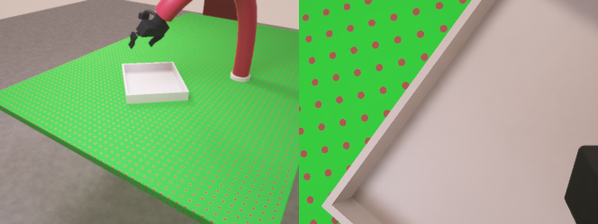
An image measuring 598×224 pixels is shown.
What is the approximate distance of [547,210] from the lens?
273mm

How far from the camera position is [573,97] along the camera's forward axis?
278mm

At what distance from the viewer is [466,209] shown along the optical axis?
0.927 feet

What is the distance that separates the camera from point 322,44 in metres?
0.321
